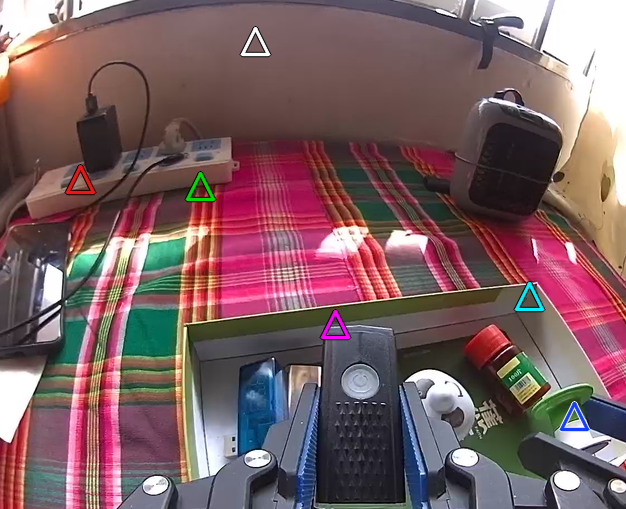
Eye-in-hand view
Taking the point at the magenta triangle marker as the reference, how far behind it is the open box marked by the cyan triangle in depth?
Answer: Relative to the camera, the open box marked by the cyan triangle is deeper than the point at the magenta triangle marker by 3.0cm.
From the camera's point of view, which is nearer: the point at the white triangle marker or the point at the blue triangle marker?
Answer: From the camera's viewpoint, the closer of the point at the white triangle marker and the point at the blue triangle marker is the point at the blue triangle marker.
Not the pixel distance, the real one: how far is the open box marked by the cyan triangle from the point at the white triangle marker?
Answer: In the real scene, the open box marked by the cyan triangle and the point at the white triangle marker are separated by 42.4cm, point to point.
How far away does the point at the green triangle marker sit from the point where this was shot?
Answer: The camera's distance to the point at the green triangle marker comes out to 34.7cm.
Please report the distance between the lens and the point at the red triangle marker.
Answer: The camera is separated from the point at the red triangle marker by 31.5cm.
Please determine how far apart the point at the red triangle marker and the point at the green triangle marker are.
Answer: The vector from the point at the red triangle marker to the point at the green triangle marker has a length of 15.0cm.
